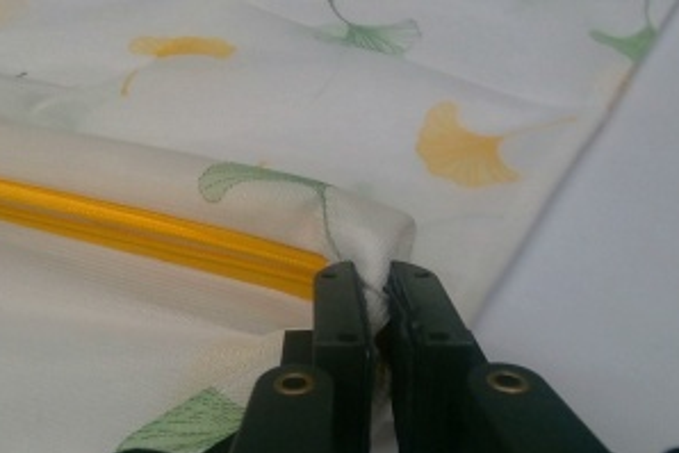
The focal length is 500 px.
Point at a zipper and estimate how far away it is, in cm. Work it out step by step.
Location: (76, 215)
Edge pixels: (79, 239), (89, 200)
Size in pixels = √((89 − 79)² + (239 − 200)²) = 40 px
Physical size ≈ 1.4 cm
Depth = focal length × physical size ÷ size in pixels = 500 × 1.4 ÷ 40 = 17.5 cm
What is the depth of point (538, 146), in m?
0.195
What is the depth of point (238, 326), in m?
0.146
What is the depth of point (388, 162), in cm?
19.4
